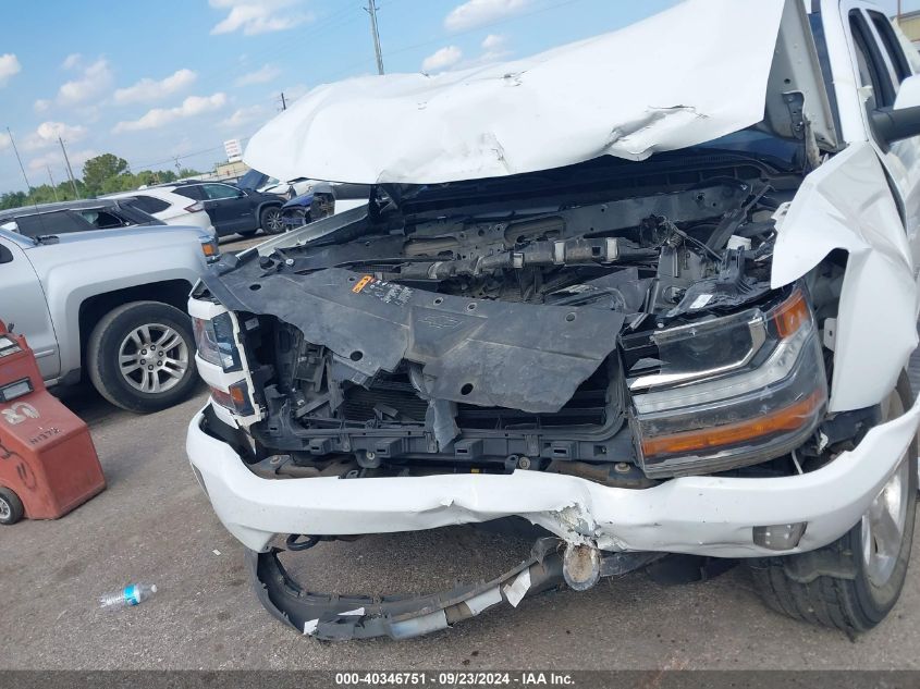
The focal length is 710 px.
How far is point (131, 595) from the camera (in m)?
3.080
